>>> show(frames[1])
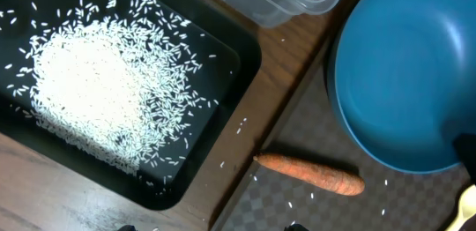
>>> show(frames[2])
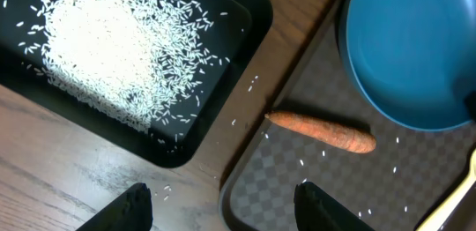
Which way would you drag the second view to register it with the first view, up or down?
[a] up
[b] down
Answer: b
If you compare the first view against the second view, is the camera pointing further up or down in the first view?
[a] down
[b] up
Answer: b
